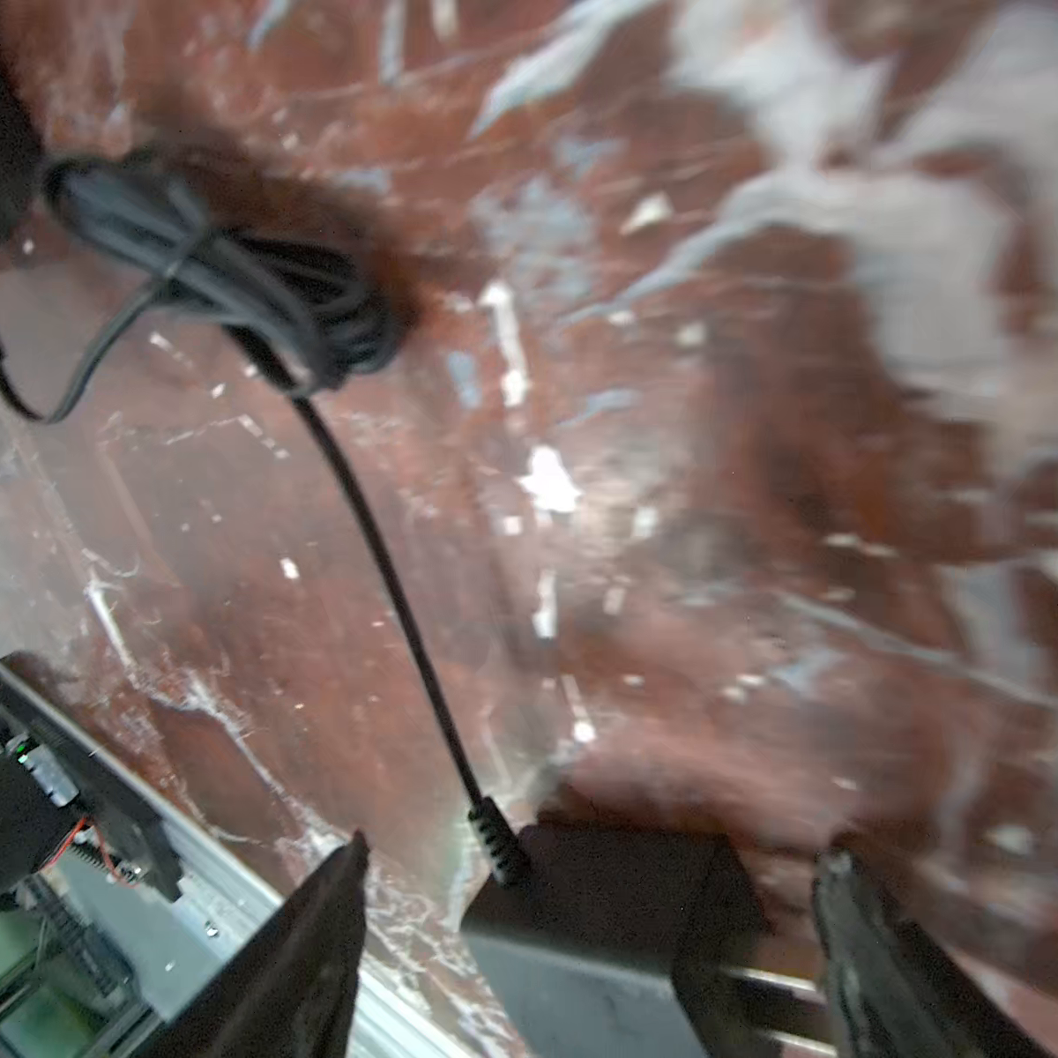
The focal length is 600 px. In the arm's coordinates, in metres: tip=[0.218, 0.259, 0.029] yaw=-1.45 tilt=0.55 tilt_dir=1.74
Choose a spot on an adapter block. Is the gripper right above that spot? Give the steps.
Adapter block: at (627, 953)
Going straight down, the gripper lands at: (634, 776)
Gap right in the picture ≈ 0.010 m
Gap up in the picture ≈ -0.011 m
Picture right, in the arm's axes = (cos(yaw), sin(yaw)) = (cos(-1.45), sin(-1.45)) = (0.121, -0.993)
Picture up, in the arm's axes = (-sin(yaw), cos(yaw)) = (0.993, 0.121)
Move = gap right × picture right + gap up × picture up = 0.010 × (0.121, -0.993) + (-0.011) × (0.993, 0.121) = (-0.010, -0.011) m
New position = tip + move = (0.218, 0.259) + (-0.010, -0.011) = (0.208, 0.248) m
Distance to move = √((-0.010)² + (-0.011)²) = 0.015 m
Lined up (within 0.02 m)? 0.015 < 0.02, so yes
